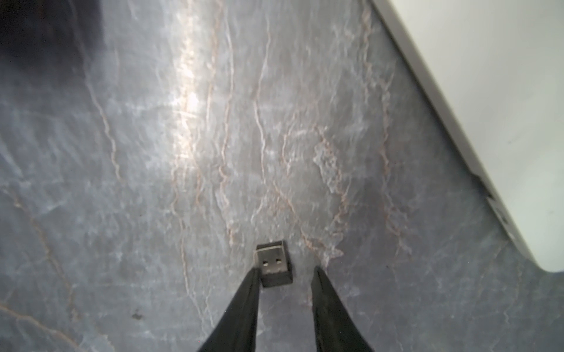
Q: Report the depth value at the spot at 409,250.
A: The spot at 409,250 sits about 91 millimetres away.
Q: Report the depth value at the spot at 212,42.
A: The spot at 212,42 sits about 64 millimetres away.
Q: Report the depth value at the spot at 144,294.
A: The spot at 144,294 sits about 99 millimetres away.
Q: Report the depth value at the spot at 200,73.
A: The spot at 200,73 sits about 67 millimetres away.
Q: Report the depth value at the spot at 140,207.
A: The spot at 140,207 sits about 84 millimetres away.
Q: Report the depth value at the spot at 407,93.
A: The spot at 407,93 sits about 69 millimetres away.
